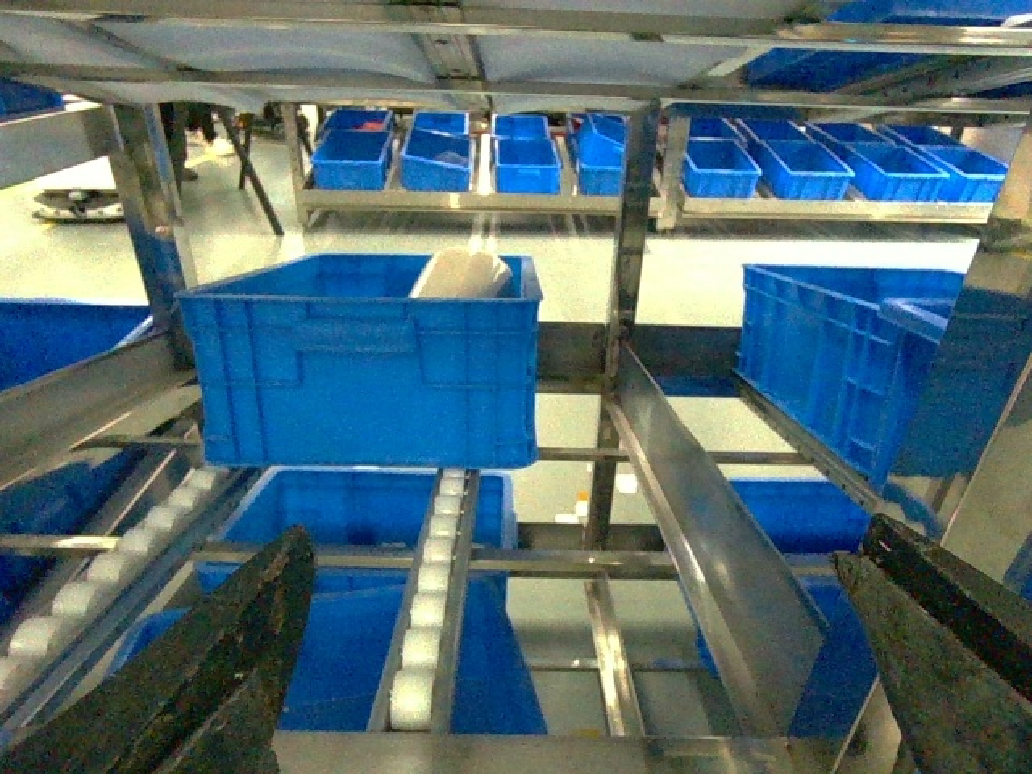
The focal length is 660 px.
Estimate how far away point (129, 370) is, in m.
0.82
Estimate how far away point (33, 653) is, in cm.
38.1
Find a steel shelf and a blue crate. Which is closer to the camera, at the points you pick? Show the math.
Steel shelf: pixel (628, 289), depth ≈ 93.0 cm
Blue crate: pixel (363, 357), depth ≈ 57.4 cm
Depths: 57.4 < 93.0
Closer: blue crate
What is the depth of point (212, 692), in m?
0.07
